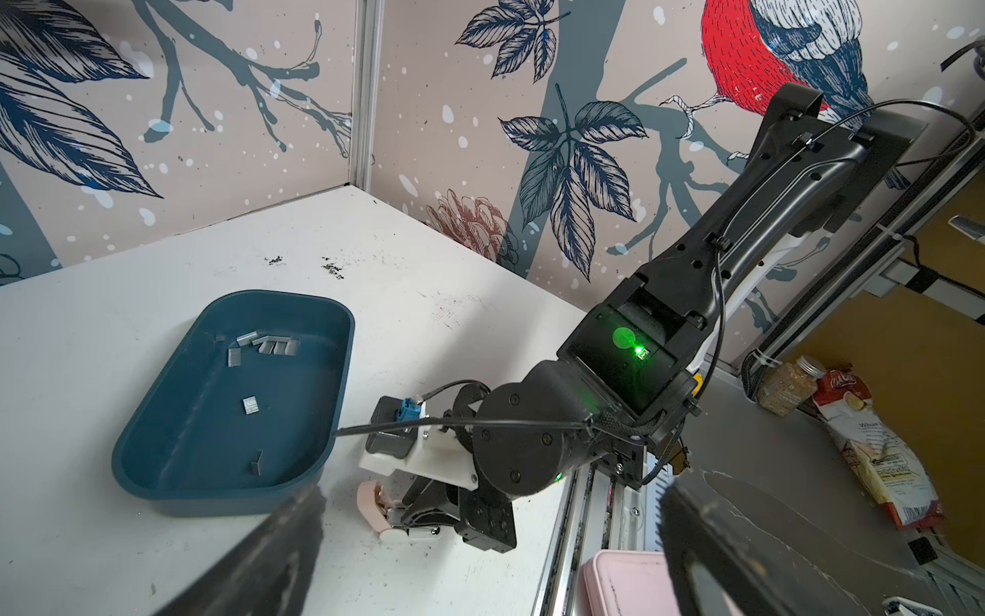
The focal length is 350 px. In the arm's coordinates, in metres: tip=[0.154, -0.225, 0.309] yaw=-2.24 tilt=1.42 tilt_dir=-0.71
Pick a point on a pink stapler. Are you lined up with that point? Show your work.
Pink stapler: pixel (371, 498)
Spot straight below the gripper: below the picture
Gap right in the picture ≈ -0.042 m
Gap up in the picture ≈ 0.106 m
Picture right, in the arm's axes = (cos(yaw), sin(yaw)) = (cos(-2.24), sin(-2.24)) = (-0.620, -0.784)
Picture up, in the arm's axes = (-sin(yaw), cos(yaw)) = (0.784, -0.620)
Move = gap right · picture right + gap up · picture up = -0.042 · (-0.620, -0.784) + 0.106 · (0.784, -0.620) = (0.109, -0.033) m
Goal = tip + move = (0.154, -0.225) + (0.109, -0.033) = (0.263, -0.258) m
Distance to move = √(0.109² + (-0.033)²) = 0.114 m
Lined up (within 0.02 m)? 0.114 ≥ 0.02, so no
